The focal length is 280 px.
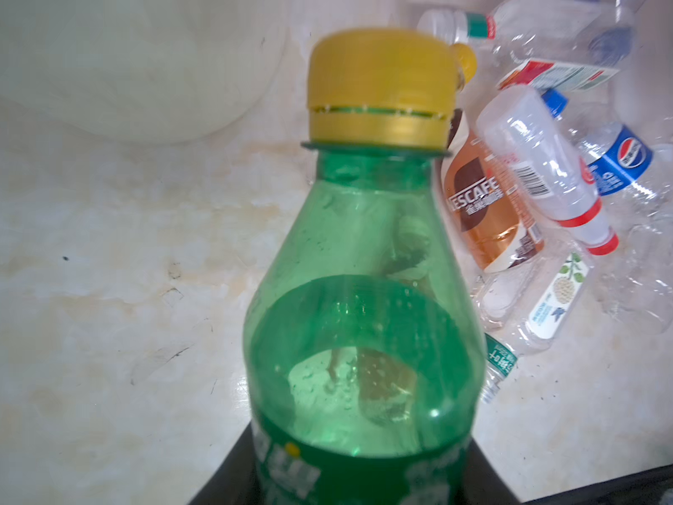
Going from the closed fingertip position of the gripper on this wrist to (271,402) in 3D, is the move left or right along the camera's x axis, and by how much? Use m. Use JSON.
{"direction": "left", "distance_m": 0.017}

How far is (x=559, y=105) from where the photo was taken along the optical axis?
0.27 metres

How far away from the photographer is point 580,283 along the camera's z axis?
245mm

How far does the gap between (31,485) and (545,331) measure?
0.42 meters

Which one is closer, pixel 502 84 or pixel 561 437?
pixel 502 84

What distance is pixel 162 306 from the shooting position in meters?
0.24

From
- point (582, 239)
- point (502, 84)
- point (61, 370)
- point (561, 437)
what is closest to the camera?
point (61, 370)

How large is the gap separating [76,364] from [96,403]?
0.03m

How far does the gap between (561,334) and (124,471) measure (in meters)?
0.44

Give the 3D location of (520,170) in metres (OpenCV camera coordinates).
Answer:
(0.174, -0.072, 0.255)

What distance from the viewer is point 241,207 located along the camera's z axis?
24.3cm

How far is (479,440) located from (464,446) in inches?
12.14

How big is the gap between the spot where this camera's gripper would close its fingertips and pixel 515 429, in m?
0.32

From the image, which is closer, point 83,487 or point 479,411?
point 83,487

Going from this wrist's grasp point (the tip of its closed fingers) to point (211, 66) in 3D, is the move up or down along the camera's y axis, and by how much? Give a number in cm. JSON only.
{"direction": "up", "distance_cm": 14.0}

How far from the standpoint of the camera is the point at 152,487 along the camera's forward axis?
242 millimetres

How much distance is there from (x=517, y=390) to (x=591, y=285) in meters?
0.15

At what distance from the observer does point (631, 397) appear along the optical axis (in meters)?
0.34

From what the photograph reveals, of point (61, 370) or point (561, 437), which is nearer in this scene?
point (61, 370)

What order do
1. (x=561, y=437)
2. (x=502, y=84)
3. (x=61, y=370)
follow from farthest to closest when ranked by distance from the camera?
1. (x=561, y=437)
2. (x=502, y=84)
3. (x=61, y=370)

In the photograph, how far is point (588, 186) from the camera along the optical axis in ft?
0.82

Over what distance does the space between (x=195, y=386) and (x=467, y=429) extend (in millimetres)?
242

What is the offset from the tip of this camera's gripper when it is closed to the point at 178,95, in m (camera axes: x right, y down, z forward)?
(-0.091, -0.129, 0.062)

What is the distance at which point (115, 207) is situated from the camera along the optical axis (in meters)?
0.23

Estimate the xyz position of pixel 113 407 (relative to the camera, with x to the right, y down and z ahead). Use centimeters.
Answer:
(-17.3, 11.2, 23.3)

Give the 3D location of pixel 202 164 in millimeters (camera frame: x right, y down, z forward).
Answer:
(-110, -68, 236)

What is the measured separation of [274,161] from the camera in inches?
9.71
